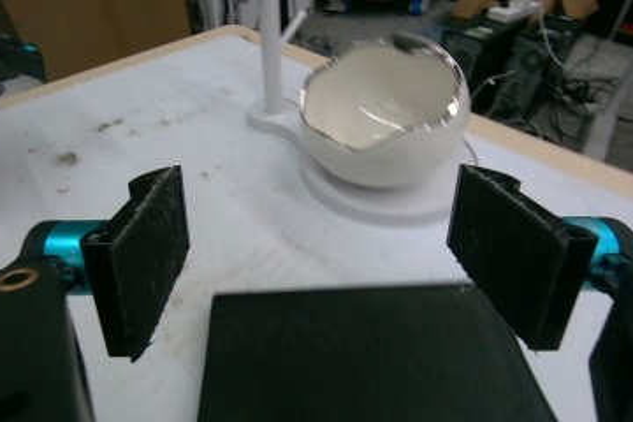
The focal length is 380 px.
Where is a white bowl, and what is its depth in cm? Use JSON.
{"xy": [385, 101], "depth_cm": 35.7}
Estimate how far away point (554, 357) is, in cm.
23.3
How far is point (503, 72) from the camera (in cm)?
149.5
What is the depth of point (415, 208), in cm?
31.3
